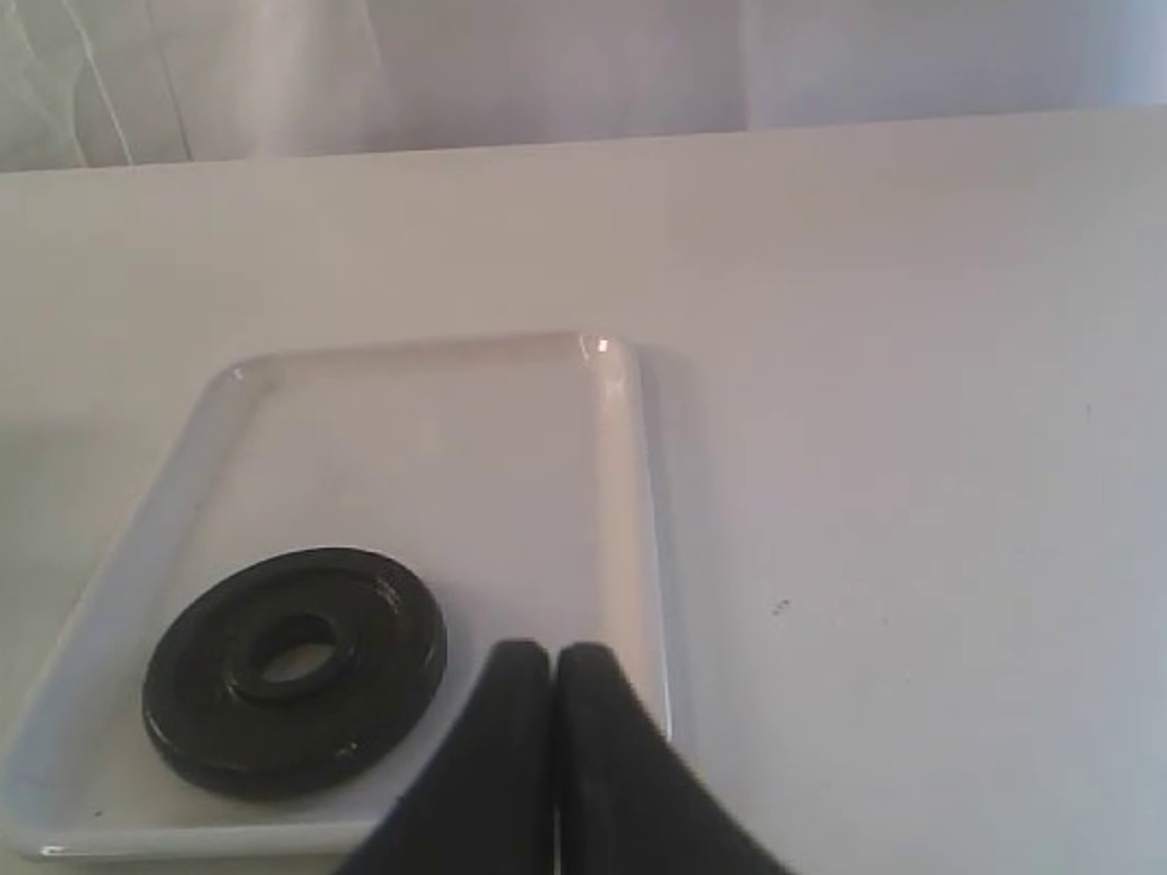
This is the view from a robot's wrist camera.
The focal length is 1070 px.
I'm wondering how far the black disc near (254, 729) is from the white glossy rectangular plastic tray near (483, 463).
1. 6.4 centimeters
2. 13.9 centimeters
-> 2.
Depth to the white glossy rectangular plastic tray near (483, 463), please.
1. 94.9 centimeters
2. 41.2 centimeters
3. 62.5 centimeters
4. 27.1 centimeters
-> 2.
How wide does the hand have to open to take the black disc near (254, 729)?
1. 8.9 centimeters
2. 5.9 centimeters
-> 1.
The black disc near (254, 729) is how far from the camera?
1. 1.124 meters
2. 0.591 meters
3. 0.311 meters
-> 3.
